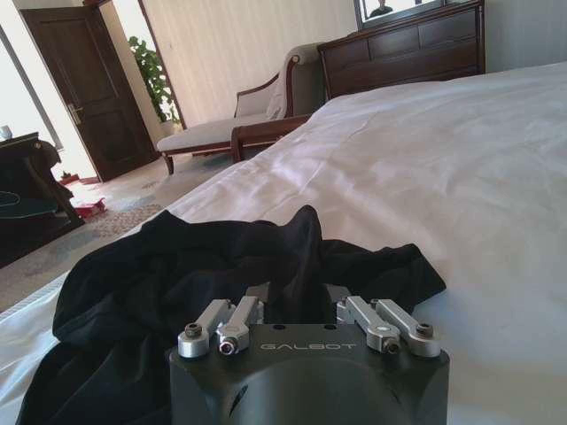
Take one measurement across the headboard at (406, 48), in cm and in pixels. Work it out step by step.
Physical size ≈ 111.2 cm
Edges: (324, 64), (483, 35)
Size in pixels = √((483 − 324)² + (64 − 35)²) = 162 px
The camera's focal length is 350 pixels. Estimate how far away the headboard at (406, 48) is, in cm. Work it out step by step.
Depth = focal length × physical size ÷ size in pixels = 350 × 111.2 ÷ 162 = 240.2 cm
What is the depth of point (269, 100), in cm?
350.9
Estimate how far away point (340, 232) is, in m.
0.41
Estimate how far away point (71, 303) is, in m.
0.33
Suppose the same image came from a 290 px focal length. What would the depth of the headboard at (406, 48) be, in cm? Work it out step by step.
Depth = focal length × physical size ÷ size in pixels = 290 × 111.2 ÷ 162 = 199.1 cm
